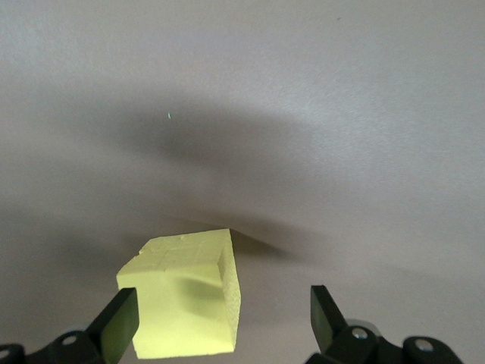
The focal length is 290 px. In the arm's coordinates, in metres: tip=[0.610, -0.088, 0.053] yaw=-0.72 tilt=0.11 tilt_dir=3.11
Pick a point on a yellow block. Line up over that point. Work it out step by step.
Yellow block: pixel (183, 276)
Going straight down, the gripper lands at: (226, 285)
Error right in the picture ≈ -0.024 m
Error up in the picture ≈ 0.007 m
Picture right, in the arm's axes = (cos(yaw), sin(yaw)) = (cos(-0.72), sin(-0.72)) = (0.752, -0.659)
Picture up, in the arm's axes = (-sin(yaw), cos(yaw)) = (0.659, 0.752)
Move = error right * picture right + error up * picture up = -0.024 * (0.752, -0.659) + 0.007 * (0.659, 0.752) = (-0.013, 0.021) m
Target = tip + move = (0.610, -0.088) + (-0.013, 0.021) = (0.597, -0.067) m
Distance to move = sqrt((-0.013)^2 + 0.021^2) = 0.025 m
Lined up before the move (within 0.02 m)? 0.025 >= 0.02, so no
